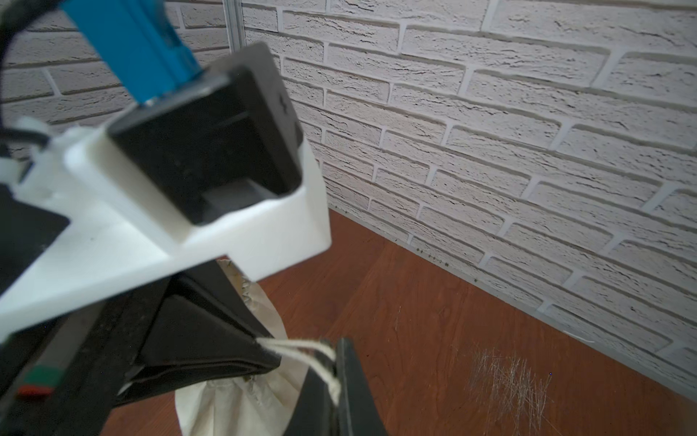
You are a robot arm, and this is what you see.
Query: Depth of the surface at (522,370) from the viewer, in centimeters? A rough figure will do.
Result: 44 centimeters
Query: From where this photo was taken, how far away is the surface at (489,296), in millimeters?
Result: 556 millimeters
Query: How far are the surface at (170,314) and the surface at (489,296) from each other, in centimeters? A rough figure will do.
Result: 64 centimeters
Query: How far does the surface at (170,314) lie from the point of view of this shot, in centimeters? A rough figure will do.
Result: 9 centimeters
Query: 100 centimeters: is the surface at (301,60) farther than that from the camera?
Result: no
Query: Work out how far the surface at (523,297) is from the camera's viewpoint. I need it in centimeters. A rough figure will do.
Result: 56 centimeters
